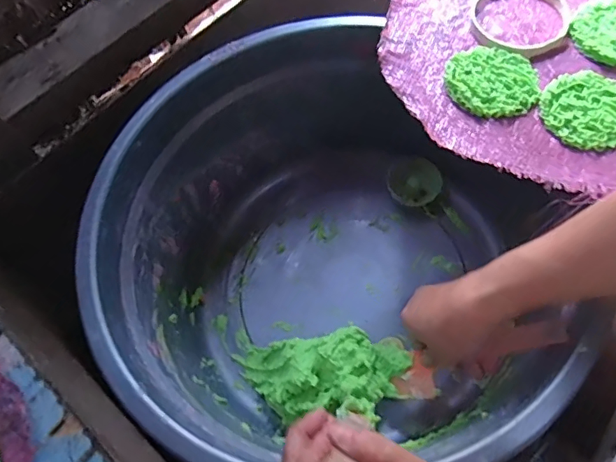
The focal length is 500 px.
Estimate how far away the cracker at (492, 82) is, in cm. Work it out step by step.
Endpoints: (443, 82), (539, 82)
Actual span: about 8.1 cm
Apparent span = 539 - 443 = 96 px
Distance = focal length * actual span / apparent span = 500 * 8.1 / 96 = 42.2 cm
